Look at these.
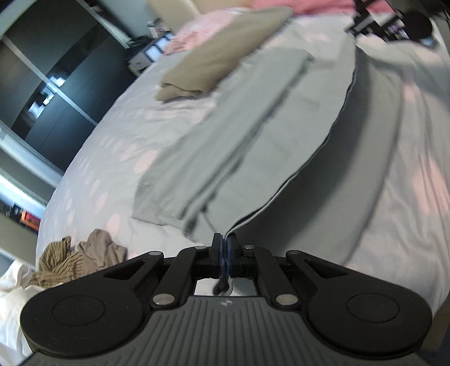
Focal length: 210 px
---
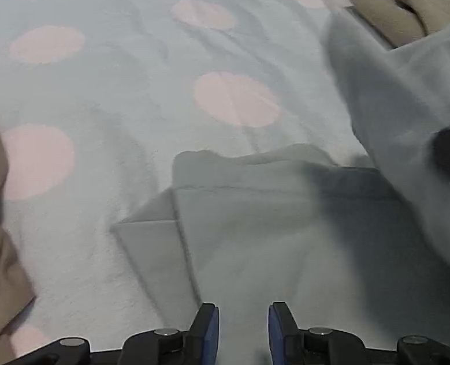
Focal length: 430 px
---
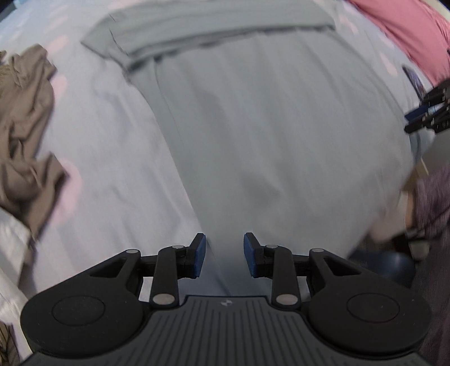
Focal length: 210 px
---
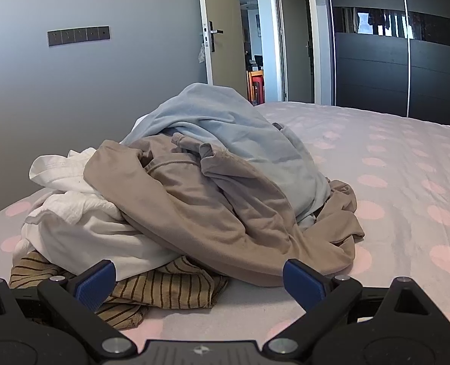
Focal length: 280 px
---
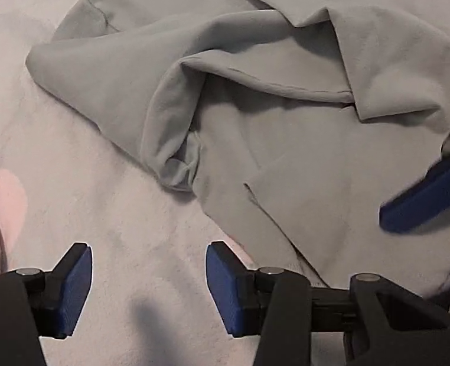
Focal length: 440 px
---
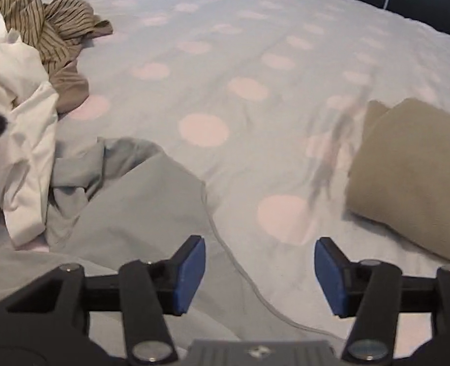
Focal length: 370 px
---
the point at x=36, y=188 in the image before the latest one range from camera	23.5 cm
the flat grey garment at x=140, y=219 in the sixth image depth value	34.6 cm
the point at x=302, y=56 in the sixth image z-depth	72.9 cm
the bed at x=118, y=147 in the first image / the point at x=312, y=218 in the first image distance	67.0 cm
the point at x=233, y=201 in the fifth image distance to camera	21.6 cm
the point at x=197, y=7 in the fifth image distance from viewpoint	28.4 cm
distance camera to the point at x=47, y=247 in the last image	32.4 cm
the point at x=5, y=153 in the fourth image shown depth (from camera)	117.7 cm
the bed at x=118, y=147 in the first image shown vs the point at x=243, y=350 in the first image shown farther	the bed at x=118, y=147 in the first image shown
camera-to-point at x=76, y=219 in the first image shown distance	56.5 cm
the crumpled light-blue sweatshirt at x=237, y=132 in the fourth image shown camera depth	44.7 cm
